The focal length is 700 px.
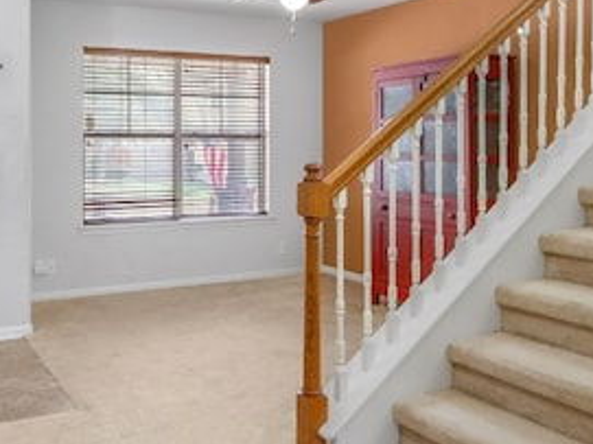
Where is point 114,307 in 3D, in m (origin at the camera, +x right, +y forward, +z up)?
(-1.35, 5.13, -0.62)

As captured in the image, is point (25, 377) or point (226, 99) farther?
point (226, 99)

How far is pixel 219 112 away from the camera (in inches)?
237

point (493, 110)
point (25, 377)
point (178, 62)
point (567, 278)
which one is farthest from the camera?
point (178, 62)

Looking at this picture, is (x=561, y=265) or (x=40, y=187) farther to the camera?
(x=40, y=187)

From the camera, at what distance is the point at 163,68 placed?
5649 millimetres

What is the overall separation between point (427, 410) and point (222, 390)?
138cm

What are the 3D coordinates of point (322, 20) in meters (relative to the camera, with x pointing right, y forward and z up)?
(0.22, 6.24, 1.82)

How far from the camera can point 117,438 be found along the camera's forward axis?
118 inches

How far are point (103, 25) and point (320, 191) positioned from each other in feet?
11.9

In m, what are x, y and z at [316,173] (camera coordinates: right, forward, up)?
(0.06, 2.41, 0.17)

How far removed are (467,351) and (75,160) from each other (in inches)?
144

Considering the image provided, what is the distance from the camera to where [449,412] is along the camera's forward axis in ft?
8.08

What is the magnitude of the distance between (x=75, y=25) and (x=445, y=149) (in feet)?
9.47

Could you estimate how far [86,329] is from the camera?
15.0 feet

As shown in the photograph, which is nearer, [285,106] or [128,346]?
[128,346]

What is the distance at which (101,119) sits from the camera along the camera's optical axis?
213 inches

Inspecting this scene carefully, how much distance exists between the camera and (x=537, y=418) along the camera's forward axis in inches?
93.5

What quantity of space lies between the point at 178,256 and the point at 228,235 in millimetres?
502

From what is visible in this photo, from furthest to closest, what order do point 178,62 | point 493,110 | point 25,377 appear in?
point 178,62
point 493,110
point 25,377

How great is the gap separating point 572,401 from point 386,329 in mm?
619

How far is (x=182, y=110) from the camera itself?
229 inches

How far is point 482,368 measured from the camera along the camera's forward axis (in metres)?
2.51
